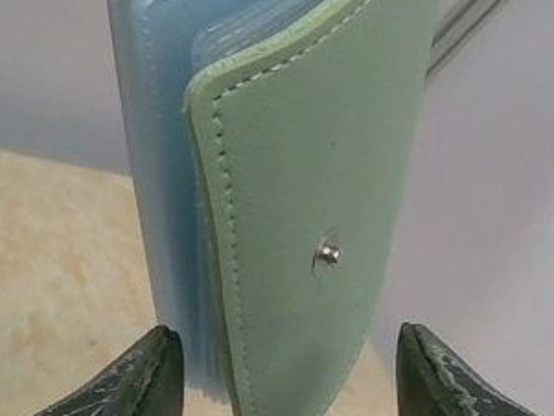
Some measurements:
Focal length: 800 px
what is distance of the point at (x=168, y=341) to the camera
Answer in a sentence. The point at (x=168, y=341) has a depth from the camera of 0.133 metres.
Now determine: the point at (x=398, y=308) or the point at (x=190, y=24), which is farther from the camera? Answer in a sentence. When the point at (x=398, y=308) and the point at (x=190, y=24) are compared by camera distance, the farther is the point at (x=398, y=308).
Let me know the depth of the point at (x=229, y=299). Answer in a sentence. From the lens, the point at (x=229, y=299) is about 0.136 metres away.
distance the point at (x=4, y=392) and the point at (x=398, y=308)
Answer in a sentence. The point at (x=4, y=392) and the point at (x=398, y=308) sit about 0.503 metres from each other.
